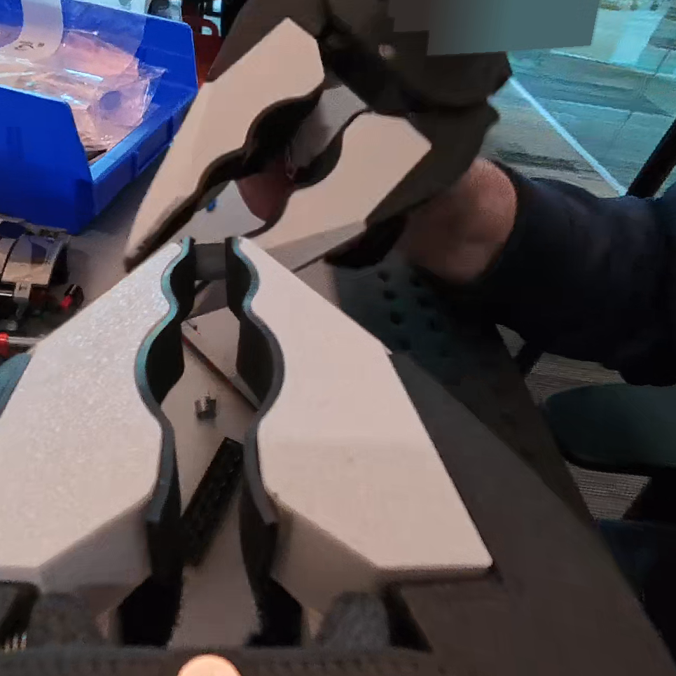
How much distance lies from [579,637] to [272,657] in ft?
0.10

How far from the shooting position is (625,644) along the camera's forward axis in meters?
0.07

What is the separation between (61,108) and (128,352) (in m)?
0.28

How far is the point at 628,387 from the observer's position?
1.808 ft

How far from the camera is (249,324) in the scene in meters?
0.10

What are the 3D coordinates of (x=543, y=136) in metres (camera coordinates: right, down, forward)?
(0.973, -1.019, 3.058)

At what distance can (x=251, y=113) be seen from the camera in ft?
0.56

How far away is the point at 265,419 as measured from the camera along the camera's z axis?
0.08m

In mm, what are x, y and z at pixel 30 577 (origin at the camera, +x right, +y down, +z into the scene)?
(-34, 26, 58)

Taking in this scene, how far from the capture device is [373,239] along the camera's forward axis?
20.9cm

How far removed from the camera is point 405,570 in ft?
0.22

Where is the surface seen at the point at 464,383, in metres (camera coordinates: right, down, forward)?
(0.065, 0.024, 0.339)

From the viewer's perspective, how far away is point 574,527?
3.03 inches

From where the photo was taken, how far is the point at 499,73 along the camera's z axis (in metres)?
0.21
